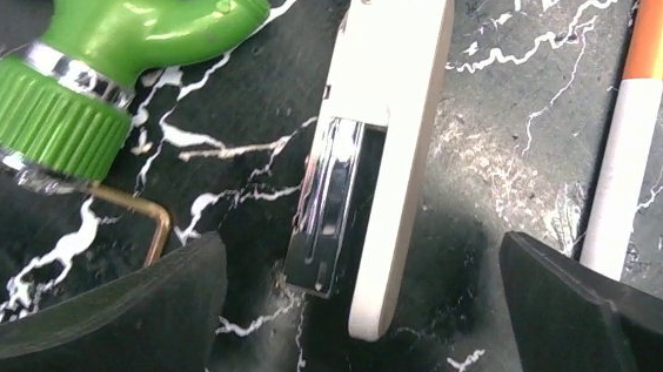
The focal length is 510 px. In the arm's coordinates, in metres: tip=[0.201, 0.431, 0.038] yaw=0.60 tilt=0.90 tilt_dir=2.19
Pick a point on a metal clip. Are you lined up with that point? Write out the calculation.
Metal clip: pixel (334, 191)
Spot straight below the gripper: (364, 244)
Error right in the image ≈ -0.009 m
Error up in the image ≈ 0.016 m
Image right, in the arm's axes = (cos(yaw), sin(yaw)) = (cos(0.60), sin(0.60)) = (0.825, 0.565)
Image up, in the arm's axes = (-sin(yaw), cos(yaw)) = (-0.565, 0.825)
Move = error right × image right + error up × image up = -0.009 × (0.825, 0.565) + 0.016 × (-0.565, 0.825) = (-0.016, 0.008) m
Goal = tip + move = (0.201, 0.431) + (-0.016, 0.008) = (0.185, 0.439) m
Length of the move = √((-0.016)² + 0.008²) = 0.018 m
Lined up (within 0.02 m)? 0.018 < 0.02, so yes
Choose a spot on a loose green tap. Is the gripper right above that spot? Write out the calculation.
Loose green tap: pixel (85, 46)
Spot straight below the gripper: (364, 244)
Error right in the image ≈ -0.077 m
Error up in the image ≈ 0.056 m
Image right, in the arm's axes = (cos(yaw), sin(yaw)) = (cos(0.60), sin(0.60)) = (0.825, 0.565)
Image up, in the arm's axes = (-sin(yaw), cos(yaw)) = (-0.565, 0.825)
Move = error right × image right + error up × image up = -0.077 × (0.825, 0.565) + 0.056 × (-0.565, 0.825) = (-0.095, 0.003) m
Goal = tip + move = (0.201, 0.431) + (-0.095, 0.003) = (0.106, 0.434) m
Length of the move = √((-0.095)² + 0.003²) = 0.095 m
Lined up (within 0.02 m)? 0.095 ≥ 0.02, so no
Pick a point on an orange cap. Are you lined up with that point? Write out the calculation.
Orange cap: pixel (654, 33)
Spot straight below the gripper: (364, 244)
Error right in the image ≈ 0.091 m
Error up in the image ≈ 0.065 m
Image right, in the arm's axes = (cos(yaw), sin(yaw)) = (cos(0.60), sin(0.60)) = (0.825, 0.565)
Image up, in the arm's axes = (-sin(yaw), cos(yaw)) = (-0.565, 0.825)
Move = error right × image right + error up × image up = 0.091 × (0.825, 0.565) + 0.065 × (-0.565, 0.825) = (0.038, 0.105) m
Goal = tip + move = (0.201, 0.431) + (0.038, 0.105) = (0.239, 0.536) m
Length of the move = √(0.038² + 0.105²) = 0.112 m
Lined up (within 0.02 m)? 0.112 ≥ 0.02, so no
